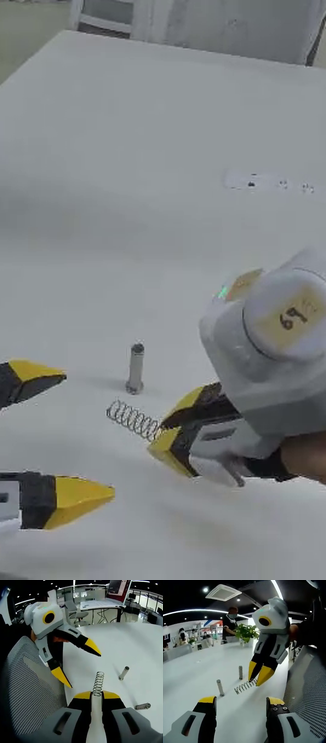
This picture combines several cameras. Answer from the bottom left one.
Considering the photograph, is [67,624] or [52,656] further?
[67,624]

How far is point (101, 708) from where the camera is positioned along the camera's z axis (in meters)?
0.150

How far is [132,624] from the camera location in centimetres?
40.5

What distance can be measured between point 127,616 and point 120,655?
3692 mm

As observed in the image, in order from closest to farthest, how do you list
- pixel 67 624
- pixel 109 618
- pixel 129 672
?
pixel 67 624 → pixel 129 672 → pixel 109 618

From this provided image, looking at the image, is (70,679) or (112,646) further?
(112,646)

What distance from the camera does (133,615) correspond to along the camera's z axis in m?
2.557

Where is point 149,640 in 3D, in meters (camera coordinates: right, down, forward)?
(0.400, -0.128, 0.273)

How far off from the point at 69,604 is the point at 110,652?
2138 millimetres

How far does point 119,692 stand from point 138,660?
0.503ft

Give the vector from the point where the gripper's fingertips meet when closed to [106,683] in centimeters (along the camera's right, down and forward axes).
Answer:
(4.3, 0.4, 6.8)

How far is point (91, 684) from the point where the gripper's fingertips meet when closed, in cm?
7.5

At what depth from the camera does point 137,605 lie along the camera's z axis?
239.5cm

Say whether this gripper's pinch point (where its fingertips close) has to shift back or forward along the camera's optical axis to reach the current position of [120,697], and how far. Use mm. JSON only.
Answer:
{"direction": "forward", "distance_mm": 34}

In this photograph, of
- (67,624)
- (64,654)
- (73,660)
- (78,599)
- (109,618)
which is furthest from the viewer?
(78,599)

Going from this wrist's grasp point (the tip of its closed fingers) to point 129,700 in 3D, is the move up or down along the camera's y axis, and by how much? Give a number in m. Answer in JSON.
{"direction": "down", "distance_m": 0.050}

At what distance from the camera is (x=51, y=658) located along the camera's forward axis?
138 millimetres

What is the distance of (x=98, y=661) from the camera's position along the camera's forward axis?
0.247 meters

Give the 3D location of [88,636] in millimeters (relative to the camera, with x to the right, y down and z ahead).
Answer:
(31, -125, 351)

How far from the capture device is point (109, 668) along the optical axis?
0.221 m

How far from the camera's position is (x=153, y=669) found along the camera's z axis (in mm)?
172

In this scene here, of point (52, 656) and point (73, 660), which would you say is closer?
point (52, 656)

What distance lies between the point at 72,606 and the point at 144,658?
222.3cm

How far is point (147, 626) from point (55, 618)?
73.9cm

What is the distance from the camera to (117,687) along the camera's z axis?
0.177 metres

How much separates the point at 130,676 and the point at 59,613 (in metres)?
0.260

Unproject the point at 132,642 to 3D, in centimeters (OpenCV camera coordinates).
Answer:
(24.4, -9.4, 27.9)
